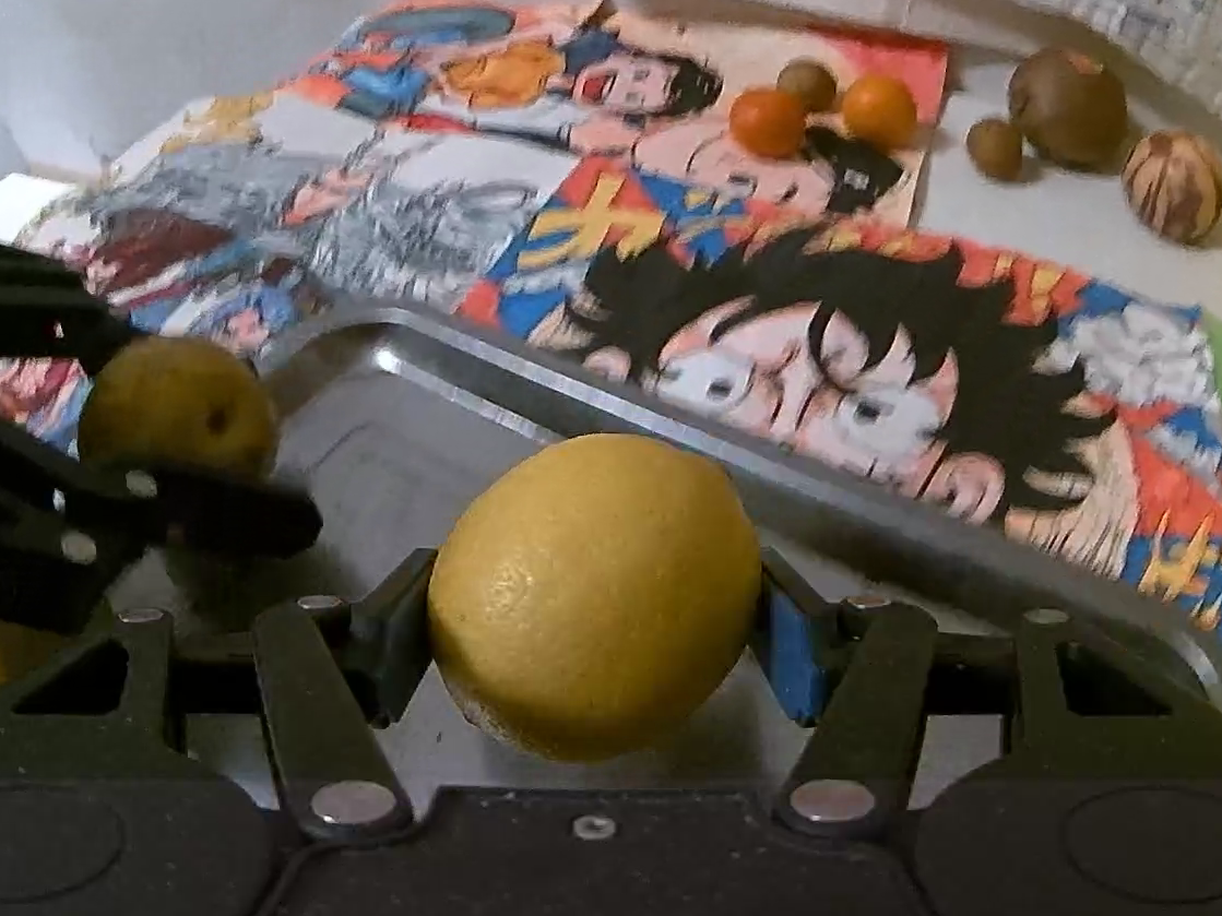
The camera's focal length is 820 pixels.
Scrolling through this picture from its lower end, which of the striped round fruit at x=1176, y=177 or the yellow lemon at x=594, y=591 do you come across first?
the yellow lemon
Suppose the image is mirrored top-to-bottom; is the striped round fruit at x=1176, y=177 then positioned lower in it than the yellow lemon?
yes
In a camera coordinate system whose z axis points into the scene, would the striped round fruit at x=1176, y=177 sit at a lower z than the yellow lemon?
no
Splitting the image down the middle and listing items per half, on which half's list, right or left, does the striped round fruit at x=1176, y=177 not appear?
left
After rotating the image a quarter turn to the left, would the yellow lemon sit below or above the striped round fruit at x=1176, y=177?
below
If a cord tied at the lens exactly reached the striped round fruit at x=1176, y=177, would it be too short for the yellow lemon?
no
